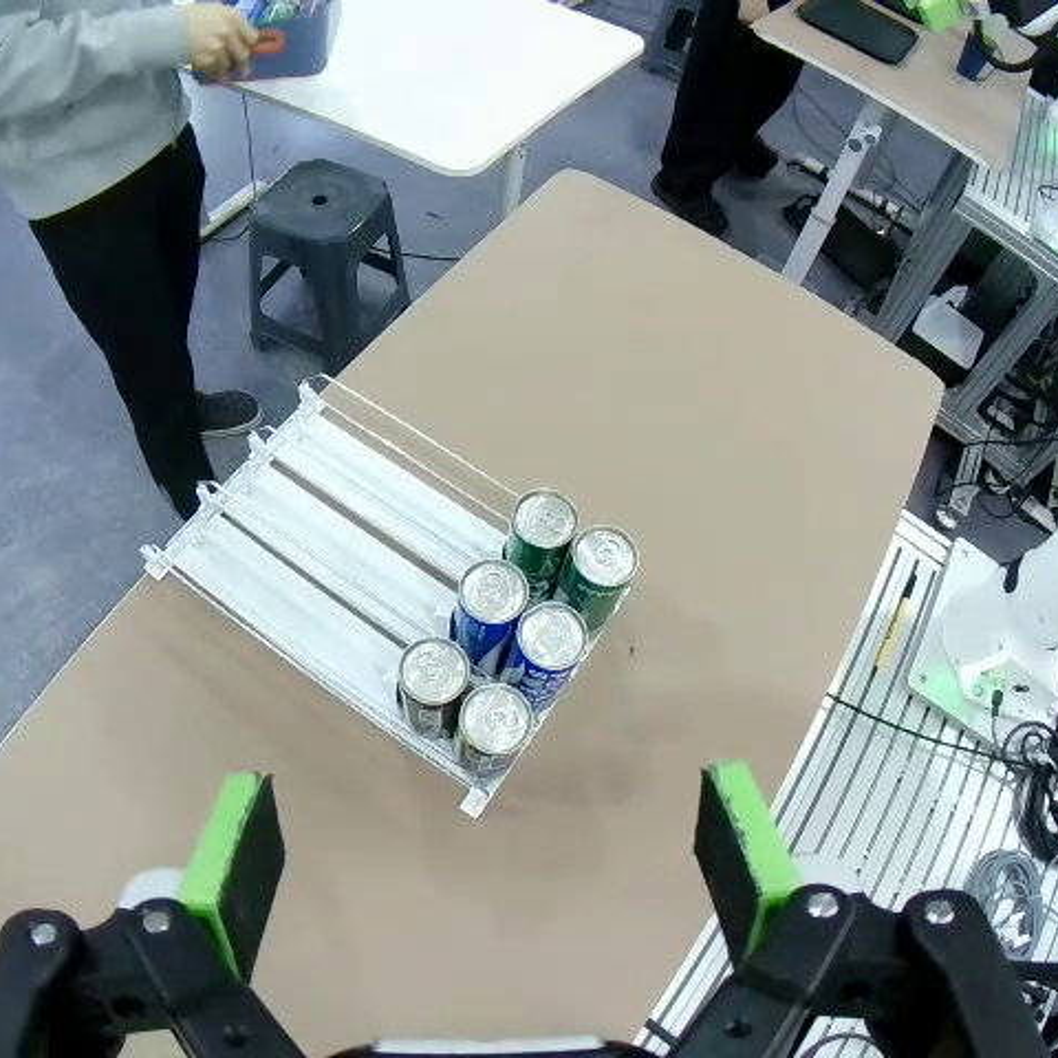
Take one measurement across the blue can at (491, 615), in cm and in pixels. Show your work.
Physical span ≈ 4.3 cm
Edge pixels: (459, 602), (514, 625)
Apparent span = √((514 − 459)² + (625 − 602)²) = 60 px
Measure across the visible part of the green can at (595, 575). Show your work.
Physical span ≈ 5.0 cm
Edge pixels: (566, 558), (623, 592)
Apparent span = √((623 − 566)² + (592 − 558)²) = 66 px
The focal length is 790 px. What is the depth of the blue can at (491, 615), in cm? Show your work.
Distance from the camera = focal length × physical span ÷ apparent span = 790 × 4.3 ÷ 60 = 56.6 cm
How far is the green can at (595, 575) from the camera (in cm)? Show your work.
Distance from the camera = focal length × physical span ÷ apparent span = 790 × 5.0 ÷ 66 = 59.8 cm
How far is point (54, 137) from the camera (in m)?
0.82
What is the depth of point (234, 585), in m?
0.70
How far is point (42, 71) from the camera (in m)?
0.68
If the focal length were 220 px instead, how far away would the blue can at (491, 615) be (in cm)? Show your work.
Distance from the camera = focal length × physical span ÷ apparent span = 220 × 4.3 ÷ 60 = 15.8 cm
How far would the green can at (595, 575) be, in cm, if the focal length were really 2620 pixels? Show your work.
Distance from the camera = focal length × physical span ÷ apparent span = 2620 × 5.0 ÷ 66 = 198.5 cm
